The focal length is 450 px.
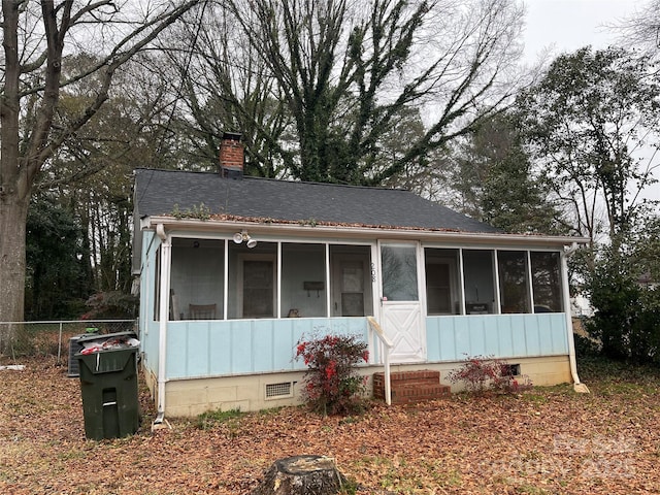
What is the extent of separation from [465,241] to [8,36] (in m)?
12.8

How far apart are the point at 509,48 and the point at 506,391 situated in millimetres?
16960

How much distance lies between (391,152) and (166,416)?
1791cm

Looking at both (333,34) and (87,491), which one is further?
(333,34)

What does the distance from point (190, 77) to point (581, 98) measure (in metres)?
14.7

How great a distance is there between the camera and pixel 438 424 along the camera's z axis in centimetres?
622

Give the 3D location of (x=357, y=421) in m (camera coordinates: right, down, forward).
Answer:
(0.38, 2.43, 6.34)

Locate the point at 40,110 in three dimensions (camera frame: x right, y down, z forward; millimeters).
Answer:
(-8021, -3789, 12602)

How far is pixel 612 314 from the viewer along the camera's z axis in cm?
1095

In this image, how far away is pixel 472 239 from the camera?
8320mm

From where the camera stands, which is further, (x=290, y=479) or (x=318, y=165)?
(x=318, y=165)

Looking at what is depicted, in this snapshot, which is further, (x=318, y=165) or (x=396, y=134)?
(x=396, y=134)

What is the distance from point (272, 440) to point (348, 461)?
120cm

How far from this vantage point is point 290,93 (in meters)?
19.9

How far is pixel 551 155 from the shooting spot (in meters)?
12.7

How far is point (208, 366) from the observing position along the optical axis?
661cm

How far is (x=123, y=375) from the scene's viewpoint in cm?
565

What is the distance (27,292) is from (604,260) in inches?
896

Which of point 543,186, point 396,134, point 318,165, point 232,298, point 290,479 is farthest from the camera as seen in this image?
point 396,134

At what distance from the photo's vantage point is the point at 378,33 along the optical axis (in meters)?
19.5

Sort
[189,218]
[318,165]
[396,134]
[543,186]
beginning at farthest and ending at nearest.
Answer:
[396,134], [318,165], [543,186], [189,218]

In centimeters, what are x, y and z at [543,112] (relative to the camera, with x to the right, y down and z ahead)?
(593, -373, 1260)

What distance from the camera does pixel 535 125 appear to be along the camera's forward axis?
500 inches
